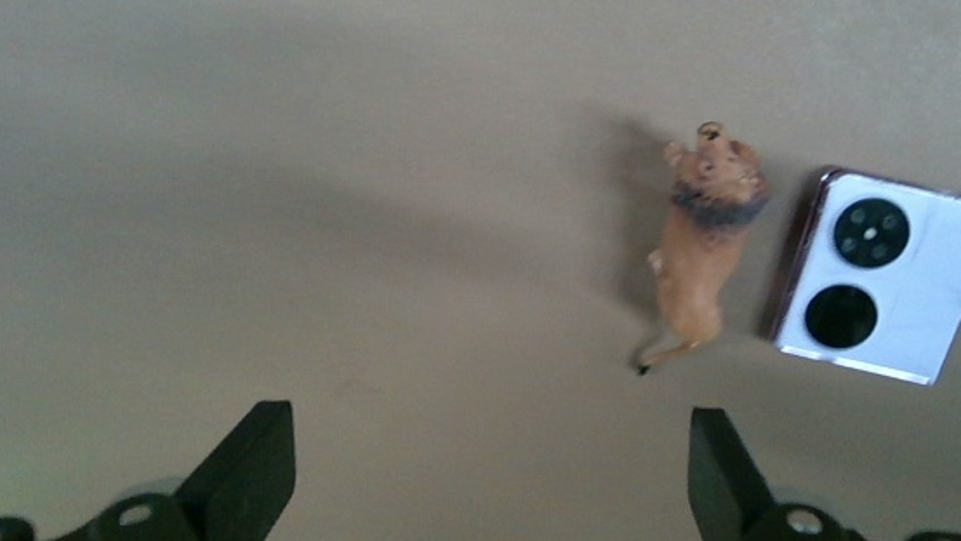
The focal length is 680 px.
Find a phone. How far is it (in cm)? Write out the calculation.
Location: (890, 254)
Endpoints: (856, 367), (913, 184)
Apparent span = sqrt((913 - 856)**2 + (367 - 184)**2) = 192 px
Actual span ~ 8.4 cm
Depth = focal length * actual span / apparent span = 680 * 8.4 / 192 = 29.8 cm
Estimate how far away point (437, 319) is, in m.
0.327
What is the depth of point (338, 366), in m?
0.338
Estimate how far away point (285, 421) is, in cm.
14.8
